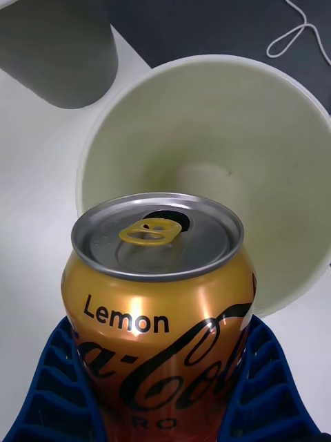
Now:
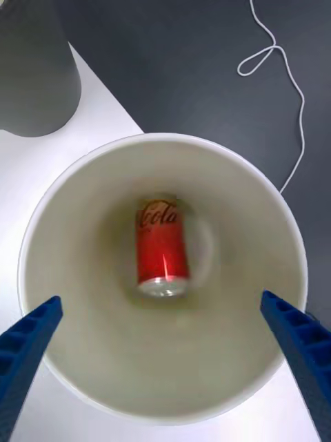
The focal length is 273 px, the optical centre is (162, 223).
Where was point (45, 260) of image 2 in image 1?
[97, 186]
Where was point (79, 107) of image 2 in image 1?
[116, 79]
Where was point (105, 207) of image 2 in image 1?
[148, 154]
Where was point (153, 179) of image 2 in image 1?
[193, 123]
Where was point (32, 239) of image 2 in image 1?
[88, 158]
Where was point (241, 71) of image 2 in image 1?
[270, 53]
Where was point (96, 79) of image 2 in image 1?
[131, 52]
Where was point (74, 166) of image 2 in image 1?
[125, 89]
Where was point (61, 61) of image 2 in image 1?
[102, 26]
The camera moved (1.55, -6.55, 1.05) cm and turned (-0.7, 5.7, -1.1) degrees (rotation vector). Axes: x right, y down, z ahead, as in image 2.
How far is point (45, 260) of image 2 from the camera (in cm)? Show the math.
Same point in image 1: (97, 186)
Lens distortion: small
Corrected for the turn = (97, 186) rotated by (0.7, -5.7, 1.1) degrees = (68, 180)
Parallax in y = 180 - 260 = -80 px
Pixels from centre = 180 - 223 = -43 px
Depth = (focal length * move down - pixels from centre * move ahead) / parallax = (273 * (-6.55) - (-43) * 1.05) / (-80) = (-1788.15 - (-45.15)) / (-80) = -1743 / (-80) = 21.8 cm
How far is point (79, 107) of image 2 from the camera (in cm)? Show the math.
Same point in image 1: (116, 79)
Lens distortion: small
Corrected for the turn = (116, 79) rotated by (0.7, -5.7, 1.1) degrees = (90, 70)
Parallax in y = 70 - 107 = -37 px
Pixels from centre = 70 - 223 = -153 px
Depth = (focal length * move down - pixels from centre * move ahead) / parallax = (273 * (-6.55) - (-153) * 1.05) / (-37) = (-1788.15 - (-160.65)) / (-37) = -1627.5 / (-37) = 44.0 cm
